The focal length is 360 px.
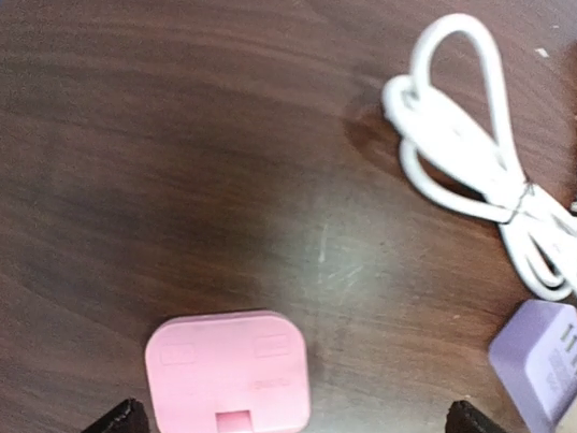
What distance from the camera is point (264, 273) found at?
0.516 ft

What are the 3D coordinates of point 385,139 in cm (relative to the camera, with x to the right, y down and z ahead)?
(4.8, -3.9, 17.4)

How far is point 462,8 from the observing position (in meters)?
0.20

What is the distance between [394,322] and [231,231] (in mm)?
89

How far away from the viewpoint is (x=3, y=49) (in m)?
0.15

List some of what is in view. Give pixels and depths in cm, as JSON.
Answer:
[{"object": "flat pink plug", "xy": [228, 378], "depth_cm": 13.3}]

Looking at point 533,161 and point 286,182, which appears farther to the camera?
point 533,161

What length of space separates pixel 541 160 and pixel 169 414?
0.826 feet

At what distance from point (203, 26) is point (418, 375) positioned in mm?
209

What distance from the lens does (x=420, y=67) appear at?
141 mm

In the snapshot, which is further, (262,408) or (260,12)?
(260,12)

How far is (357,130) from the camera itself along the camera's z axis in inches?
6.79

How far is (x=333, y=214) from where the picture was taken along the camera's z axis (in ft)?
0.54

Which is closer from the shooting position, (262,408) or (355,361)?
(262,408)

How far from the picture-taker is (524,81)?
0.656ft

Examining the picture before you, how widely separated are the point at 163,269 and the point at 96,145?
0.218 ft

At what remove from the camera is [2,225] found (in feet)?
0.46

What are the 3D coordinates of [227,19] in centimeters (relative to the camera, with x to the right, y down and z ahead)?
(-3.2, -10.2, 16.8)
